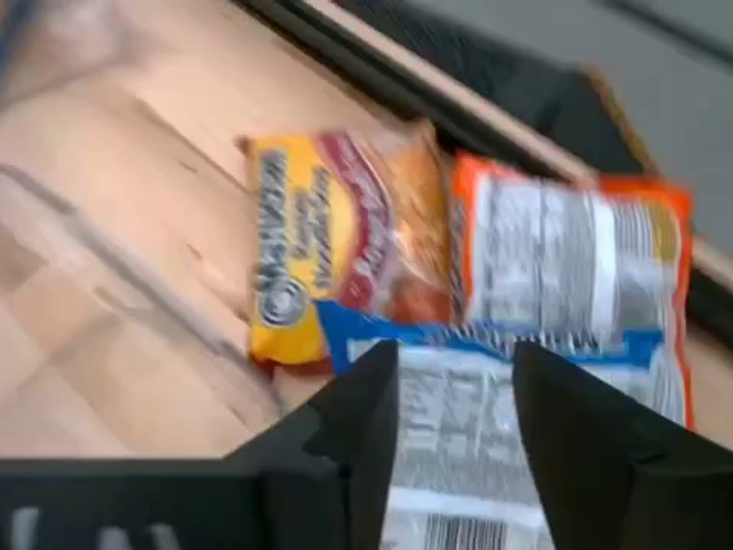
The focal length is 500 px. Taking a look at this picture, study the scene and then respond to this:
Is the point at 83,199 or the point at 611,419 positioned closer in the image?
the point at 611,419

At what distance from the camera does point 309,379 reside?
0.24 meters

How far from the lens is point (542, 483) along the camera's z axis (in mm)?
86

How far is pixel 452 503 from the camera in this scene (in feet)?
0.53

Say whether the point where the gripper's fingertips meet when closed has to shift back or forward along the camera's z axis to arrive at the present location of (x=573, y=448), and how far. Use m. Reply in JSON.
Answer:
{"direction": "back", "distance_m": 0.035}

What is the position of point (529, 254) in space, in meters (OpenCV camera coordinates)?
(0.067, -0.009, 0.200)

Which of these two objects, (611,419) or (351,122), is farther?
(351,122)

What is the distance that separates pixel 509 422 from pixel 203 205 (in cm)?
20.6

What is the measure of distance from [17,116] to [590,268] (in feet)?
1.13

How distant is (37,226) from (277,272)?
6.14 inches

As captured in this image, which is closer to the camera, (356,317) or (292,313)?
(356,317)

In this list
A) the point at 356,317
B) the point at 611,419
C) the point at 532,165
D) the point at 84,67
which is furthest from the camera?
the point at 84,67

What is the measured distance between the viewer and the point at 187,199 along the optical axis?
289 millimetres

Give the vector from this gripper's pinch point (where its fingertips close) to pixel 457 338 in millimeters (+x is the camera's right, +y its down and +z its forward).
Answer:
(12, 4, 69)

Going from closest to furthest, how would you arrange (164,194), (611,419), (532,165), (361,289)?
1. (611,419)
2. (361,289)
3. (532,165)
4. (164,194)

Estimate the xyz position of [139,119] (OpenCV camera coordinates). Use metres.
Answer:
(-0.138, -0.095, 0.317)

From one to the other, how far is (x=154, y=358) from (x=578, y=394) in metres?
0.22

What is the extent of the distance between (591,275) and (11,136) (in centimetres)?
33.8

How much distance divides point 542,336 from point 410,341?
0.173ft

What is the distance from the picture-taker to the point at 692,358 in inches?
8.95

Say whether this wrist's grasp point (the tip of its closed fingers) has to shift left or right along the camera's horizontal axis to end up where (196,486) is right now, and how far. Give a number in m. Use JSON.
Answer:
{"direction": "left", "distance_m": 0.033}

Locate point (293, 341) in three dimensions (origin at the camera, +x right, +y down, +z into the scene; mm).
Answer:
(-31, 29, 220)

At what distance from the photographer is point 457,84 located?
0.973 feet

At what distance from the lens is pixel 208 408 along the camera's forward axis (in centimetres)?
23.7

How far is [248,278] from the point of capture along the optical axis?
0.27 m

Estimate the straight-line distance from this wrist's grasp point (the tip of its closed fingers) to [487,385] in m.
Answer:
0.06

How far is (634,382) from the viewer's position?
0.585ft
